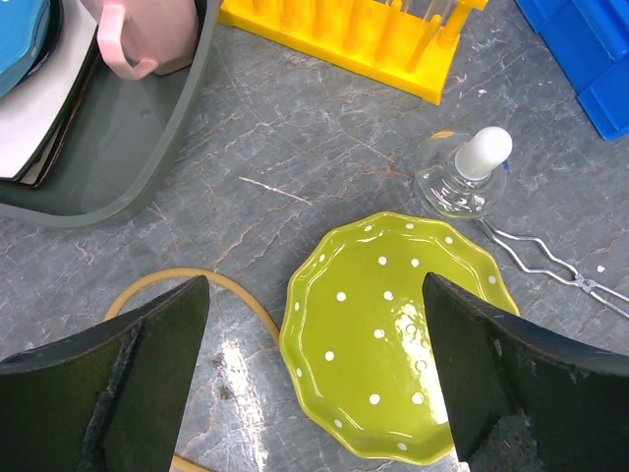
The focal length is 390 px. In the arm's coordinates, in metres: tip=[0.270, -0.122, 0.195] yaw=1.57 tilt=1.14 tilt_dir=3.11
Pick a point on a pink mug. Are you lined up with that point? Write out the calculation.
Pink mug: pixel (149, 31)
Where the gripper would land if lowered straight down: (307, 314)
Gap right in the image: about -0.123 m
Gap up in the image: about 0.211 m
Image right, in the arm's axes = (cos(yaw), sin(yaw)) = (cos(1.57), sin(1.57)) = (0.001, 1.000)
Image up, in the arm's axes = (-sin(yaw), cos(yaw)) = (-1.000, 0.001)
Move = gap right * image right + gap up * image up = -0.123 * (0.001, 1.000) + 0.211 * (-1.000, 0.001) = (-0.211, -0.123) m
Goal = tip + move = (0.270, -0.122) + (-0.211, -0.123) = (0.059, -0.245) m
Distance to move = sqrt((-0.211)^2 + (-0.123)^2) = 0.244 m
Lined up (within 0.02 m)? 0.244 >= 0.02, so no
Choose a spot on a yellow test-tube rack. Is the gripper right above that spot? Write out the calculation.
Yellow test-tube rack: pixel (391, 46)
Where the gripper would land if lowered straight down: (307, 314)
Gap right in the image: about 0.082 m
Gap up in the image: about 0.253 m
Image right, in the arm's axes = (cos(yaw), sin(yaw)) = (cos(1.57), sin(1.57)) = (0.001, 1.000)
Image up, in the arm's axes = (-sin(yaw), cos(yaw)) = (-1.000, 0.001)
Move = gap right * image right + gap up * image up = 0.082 * (0.001, 1.000) + 0.253 * (-1.000, 0.001) = (-0.253, 0.082) m
Goal = tip + move = (0.270, -0.122) + (-0.253, 0.082) = (0.017, -0.040) m
Distance to move = sqrt((-0.253)^2 + 0.082^2) = 0.266 m
Lined up (within 0.02 m)? 0.266 >= 0.02, so no
